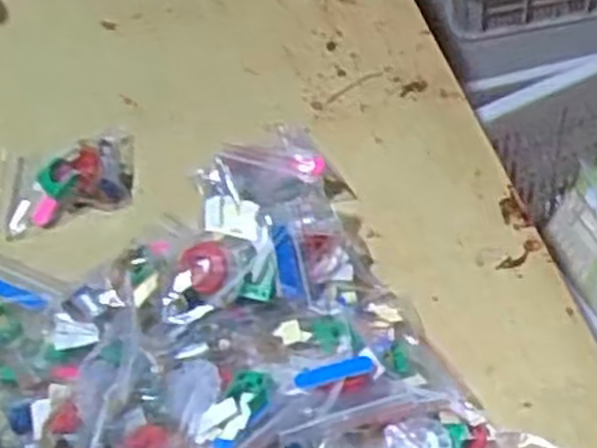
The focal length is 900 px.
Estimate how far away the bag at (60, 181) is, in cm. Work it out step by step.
Opposite edges: (7, 203), (134, 165)
Physical size: about 9.9 cm
Size in pixels = sqrt((134 - 7)^2 + (203 - 165)^2) = 133 px
Depth = focal length * physical size / size in pixels = 900 * 9.9 / 133 = 67.0 cm
